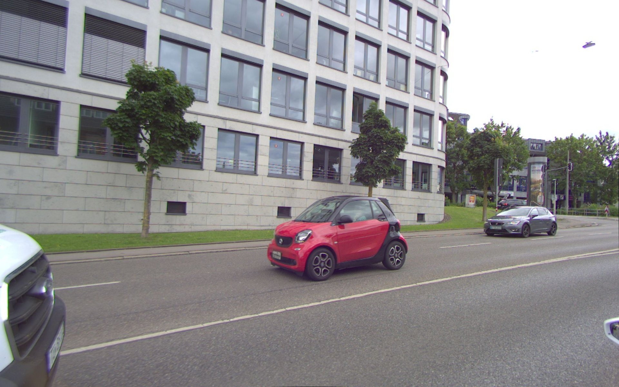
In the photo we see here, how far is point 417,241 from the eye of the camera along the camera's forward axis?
7064 millimetres

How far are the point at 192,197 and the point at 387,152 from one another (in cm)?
963

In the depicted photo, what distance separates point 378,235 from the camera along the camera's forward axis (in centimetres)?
647

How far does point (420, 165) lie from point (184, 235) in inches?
820

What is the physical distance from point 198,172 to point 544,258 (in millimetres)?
13299

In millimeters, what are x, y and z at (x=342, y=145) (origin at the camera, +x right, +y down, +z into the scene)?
(1866, -2894, 19161)

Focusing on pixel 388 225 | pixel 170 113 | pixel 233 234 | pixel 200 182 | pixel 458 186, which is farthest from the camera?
pixel 458 186

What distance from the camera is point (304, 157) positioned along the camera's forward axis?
17.8 metres

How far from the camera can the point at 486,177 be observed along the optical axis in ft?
73.0

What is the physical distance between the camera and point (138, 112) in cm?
1080

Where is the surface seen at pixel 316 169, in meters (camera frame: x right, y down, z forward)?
(0.30, -1.73, 21.65)

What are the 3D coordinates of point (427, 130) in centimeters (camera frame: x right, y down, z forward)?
(866, -466, 2366)

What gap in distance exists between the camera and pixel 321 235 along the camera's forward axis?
6630 millimetres

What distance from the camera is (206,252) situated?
30.4ft

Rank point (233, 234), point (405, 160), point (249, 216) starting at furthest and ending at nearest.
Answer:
point (405, 160) > point (249, 216) > point (233, 234)

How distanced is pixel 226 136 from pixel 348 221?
45.6ft

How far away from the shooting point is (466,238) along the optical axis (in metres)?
12.9

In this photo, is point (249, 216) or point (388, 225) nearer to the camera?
point (388, 225)

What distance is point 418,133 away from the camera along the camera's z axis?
22840mm

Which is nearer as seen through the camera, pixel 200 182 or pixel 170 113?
pixel 170 113

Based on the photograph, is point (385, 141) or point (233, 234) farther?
point (385, 141)

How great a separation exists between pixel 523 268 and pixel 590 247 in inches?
221

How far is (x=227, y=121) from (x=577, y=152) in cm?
6429
